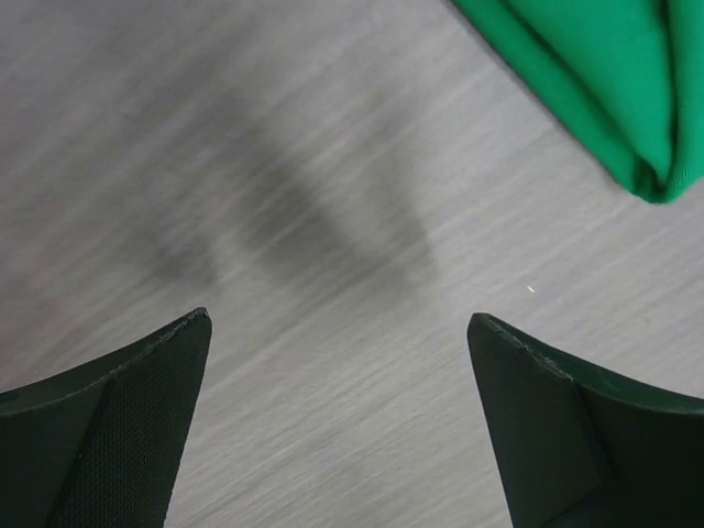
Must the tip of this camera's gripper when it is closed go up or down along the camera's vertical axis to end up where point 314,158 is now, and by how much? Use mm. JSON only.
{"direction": "up", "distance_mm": 55}

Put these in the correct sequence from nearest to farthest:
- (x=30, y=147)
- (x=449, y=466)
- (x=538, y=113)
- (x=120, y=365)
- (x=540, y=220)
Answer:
(x=120, y=365), (x=30, y=147), (x=538, y=113), (x=540, y=220), (x=449, y=466)

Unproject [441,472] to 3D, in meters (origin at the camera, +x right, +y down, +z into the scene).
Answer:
(0.049, 0.114, 0.238)

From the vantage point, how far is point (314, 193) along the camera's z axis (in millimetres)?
155

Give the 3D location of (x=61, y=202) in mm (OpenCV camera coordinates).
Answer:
(-97, -21, 142)

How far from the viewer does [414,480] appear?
0.237m

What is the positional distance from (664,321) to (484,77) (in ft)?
0.524

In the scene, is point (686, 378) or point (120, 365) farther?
point (686, 378)

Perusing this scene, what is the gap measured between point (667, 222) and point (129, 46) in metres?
0.217

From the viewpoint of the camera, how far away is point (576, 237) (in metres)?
0.182

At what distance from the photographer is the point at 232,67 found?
0.132m

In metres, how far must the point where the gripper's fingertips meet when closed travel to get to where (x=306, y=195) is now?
0.046

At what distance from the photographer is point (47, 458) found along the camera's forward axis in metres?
0.067

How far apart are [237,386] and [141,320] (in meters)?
0.049

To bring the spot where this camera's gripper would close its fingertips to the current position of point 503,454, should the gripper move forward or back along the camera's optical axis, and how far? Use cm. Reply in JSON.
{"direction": "back", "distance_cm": 3.1}

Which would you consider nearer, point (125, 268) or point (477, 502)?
point (125, 268)

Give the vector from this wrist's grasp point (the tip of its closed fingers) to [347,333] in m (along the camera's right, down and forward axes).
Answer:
(0.001, 0.011, 0.035)

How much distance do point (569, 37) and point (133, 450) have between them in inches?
6.36

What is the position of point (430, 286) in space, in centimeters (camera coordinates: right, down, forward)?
(3.2, 0.8, 18.1)

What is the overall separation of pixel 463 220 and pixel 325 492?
0.162 meters

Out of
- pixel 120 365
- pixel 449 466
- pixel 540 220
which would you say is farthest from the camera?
pixel 449 466

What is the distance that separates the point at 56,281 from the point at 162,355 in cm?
7.5

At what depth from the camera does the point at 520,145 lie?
15.9 centimetres

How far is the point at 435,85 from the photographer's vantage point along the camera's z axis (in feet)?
0.475

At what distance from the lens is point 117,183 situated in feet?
0.466

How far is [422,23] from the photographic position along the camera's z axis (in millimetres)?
136

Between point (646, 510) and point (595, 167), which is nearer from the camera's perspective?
point (646, 510)
